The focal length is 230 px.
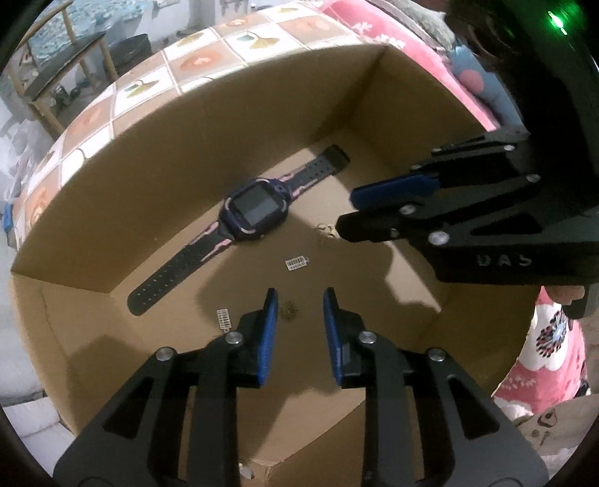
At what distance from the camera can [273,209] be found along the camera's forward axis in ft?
0.576

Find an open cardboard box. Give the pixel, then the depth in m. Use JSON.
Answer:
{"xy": [232, 124], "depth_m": 0.120}

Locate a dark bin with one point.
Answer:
[129, 53]

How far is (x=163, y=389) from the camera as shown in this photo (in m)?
0.048

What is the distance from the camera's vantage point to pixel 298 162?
205 millimetres

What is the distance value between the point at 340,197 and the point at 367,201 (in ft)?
0.217

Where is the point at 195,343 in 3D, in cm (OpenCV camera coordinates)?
(-8.2, 8.1, 15.1)

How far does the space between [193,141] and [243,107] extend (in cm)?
3.5

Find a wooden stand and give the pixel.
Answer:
(56, 75)

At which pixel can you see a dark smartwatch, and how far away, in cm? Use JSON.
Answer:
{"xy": [258, 212], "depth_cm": 17.2}

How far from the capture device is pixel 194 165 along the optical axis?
0.126m

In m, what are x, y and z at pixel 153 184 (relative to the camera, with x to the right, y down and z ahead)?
(-0.085, -0.031, 0.110)

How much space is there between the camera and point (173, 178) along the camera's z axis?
4.71 inches

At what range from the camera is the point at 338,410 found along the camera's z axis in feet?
0.506

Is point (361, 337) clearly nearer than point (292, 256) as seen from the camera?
Yes

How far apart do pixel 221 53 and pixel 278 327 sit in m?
0.368

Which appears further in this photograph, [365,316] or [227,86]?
[365,316]

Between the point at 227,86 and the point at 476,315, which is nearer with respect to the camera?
the point at 227,86

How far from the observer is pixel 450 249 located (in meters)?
0.064

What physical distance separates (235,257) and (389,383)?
0.481 feet

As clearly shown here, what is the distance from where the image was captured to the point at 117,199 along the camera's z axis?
0.094 m
